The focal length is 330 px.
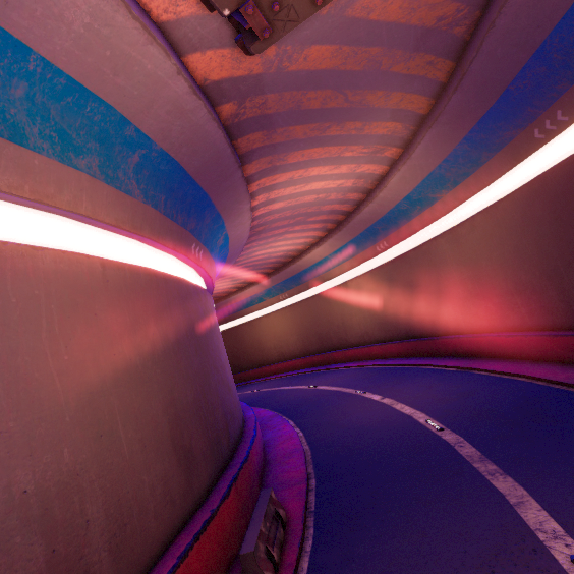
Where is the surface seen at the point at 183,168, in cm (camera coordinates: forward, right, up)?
(974, -310, 357)

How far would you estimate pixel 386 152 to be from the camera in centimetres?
1610

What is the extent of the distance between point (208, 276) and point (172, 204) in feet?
19.6

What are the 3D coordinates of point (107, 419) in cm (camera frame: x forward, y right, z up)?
(630, -345, -255)

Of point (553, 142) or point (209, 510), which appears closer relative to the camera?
point (209, 510)

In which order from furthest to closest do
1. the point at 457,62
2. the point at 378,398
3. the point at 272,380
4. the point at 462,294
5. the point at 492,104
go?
1. the point at 272,380
2. the point at 462,294
3. the point at 378,398
4. the point at 492,104
5. the point at 457,62

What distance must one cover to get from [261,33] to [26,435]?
8439 mm

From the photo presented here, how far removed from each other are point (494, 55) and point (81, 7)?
1080 cm

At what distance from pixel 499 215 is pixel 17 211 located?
1792 centimetres

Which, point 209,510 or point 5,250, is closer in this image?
point 5,250

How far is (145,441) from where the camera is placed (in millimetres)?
7045

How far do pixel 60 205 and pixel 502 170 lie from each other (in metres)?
16.1

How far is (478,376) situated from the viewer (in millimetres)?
16057

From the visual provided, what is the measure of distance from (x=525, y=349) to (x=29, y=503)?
1858 centimetres

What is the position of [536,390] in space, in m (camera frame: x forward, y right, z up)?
(12.26, 9.37, -3.86)

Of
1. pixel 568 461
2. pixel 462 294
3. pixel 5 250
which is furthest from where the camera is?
pixel 462 294

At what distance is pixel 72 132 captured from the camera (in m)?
6.45

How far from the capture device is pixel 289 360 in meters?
39.7

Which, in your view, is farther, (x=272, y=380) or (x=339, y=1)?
(x=272, y=380)

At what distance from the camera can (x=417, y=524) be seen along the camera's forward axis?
7222 millimetres

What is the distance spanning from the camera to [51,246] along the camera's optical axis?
22.2 feet

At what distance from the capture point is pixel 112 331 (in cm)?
715

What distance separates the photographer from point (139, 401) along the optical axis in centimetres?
728
